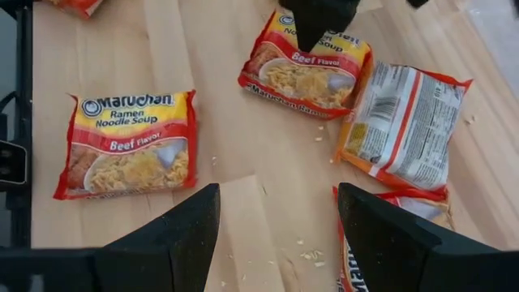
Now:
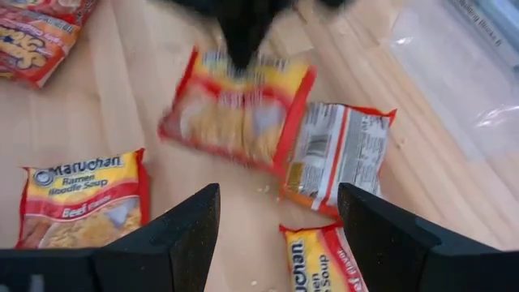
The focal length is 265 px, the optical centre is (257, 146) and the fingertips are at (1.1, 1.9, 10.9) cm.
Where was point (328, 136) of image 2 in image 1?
[396, 99]
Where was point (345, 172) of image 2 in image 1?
[413, 139]
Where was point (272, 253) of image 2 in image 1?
[321, 213]
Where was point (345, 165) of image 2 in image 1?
[413, 131]
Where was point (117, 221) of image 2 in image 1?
[165, 160]
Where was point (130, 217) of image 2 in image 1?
[178, 159]
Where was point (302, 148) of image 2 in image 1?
[365, 109]
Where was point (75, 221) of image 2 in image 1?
[122, 155]
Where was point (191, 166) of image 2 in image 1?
[243, 115]
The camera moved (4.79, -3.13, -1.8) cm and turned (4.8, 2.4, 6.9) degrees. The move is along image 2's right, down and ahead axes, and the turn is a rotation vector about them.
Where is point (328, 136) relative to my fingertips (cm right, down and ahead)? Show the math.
Match in image 1: (396, 99)
Lens distortion: small
Without the rotation = (396, 99) rotated by (-4.8, -2.4, -6.9) degrees = (375, 107)
Shift in x = 375 − 328 = 47 px
Pixels from centre = 375 − 257 = 118 px
Depth = (focal length × move right − pixels from centre × move ahead) ÷ shift = (265 × 4.79 − 118 × (-1.8)) ÷ 47 = (1269.35 − (-212.4)) ÷ 47 = 1481.75 ÷ 47 = 31.5 cm
Right of the camera = (x − centre x) × depth ÷ focal length = (328 − 257) × 31.5 ÷ 265 = 8.4 cm
Down from the camera = (y − centre y) × depth ÷ focal length = (136 − 146) × 31.5 ÷ 265 = -1.2 cm
Offset = (right, down, depth) − fingertips = (8.4, -1.2, 31.5) − (1.1, 1.9, 10.9) = (7.3, -3.1, 20.6) cm
Between the fingers? no
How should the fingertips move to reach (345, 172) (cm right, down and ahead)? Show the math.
Match in image 1: (413, 139)
Lens distortion: small
Without the rotation = (413, 139) rotated by (-4.8, -2.4, -6.9) degrees = (398, 143)
Shift in x = 398 − 345 = 53 px
Pixels from centre = 398 − 257 = 141 px
Depth = (focal length × move right − pixels from centre × move ahead) ÷ shift = (265 × 4.79 − 141 × (-1.8)) ÷ 53 = (1269.35 − (-253.8)) ÷ 53 = 1523.15 ÷ 53 = 28.7 cm
Right of the camera = (x − centre x) × depth ÷ focal length = (345 − 257) × 28.7 ÷ 265 = 9.5 cm
Down from the camera = (y − centre y) × depth ÷ focal length = (172 − 146) × 28.7 ÷ 265 = 2.8 cm
Offset = (right, down, depth) − fingertips = (9.5, 2.8, 28.7) − (1.1, 1.9, 10.9) = (8.4, 0.9, 17.8) cm
Between the fingers? no
